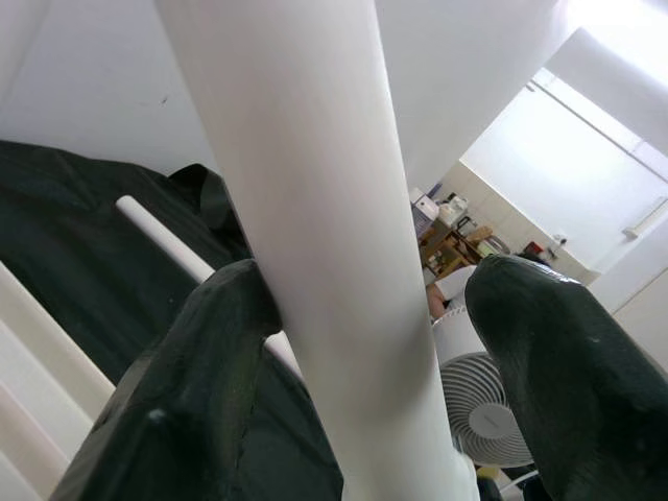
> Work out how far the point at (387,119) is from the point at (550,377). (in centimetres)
5.1cm.
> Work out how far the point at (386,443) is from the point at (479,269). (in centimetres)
4.5cm.
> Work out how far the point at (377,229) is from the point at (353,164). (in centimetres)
1.3cm.
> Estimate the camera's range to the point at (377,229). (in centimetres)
7.9cm.
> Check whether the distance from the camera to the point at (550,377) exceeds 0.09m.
No.
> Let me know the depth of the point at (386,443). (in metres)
0.097m.
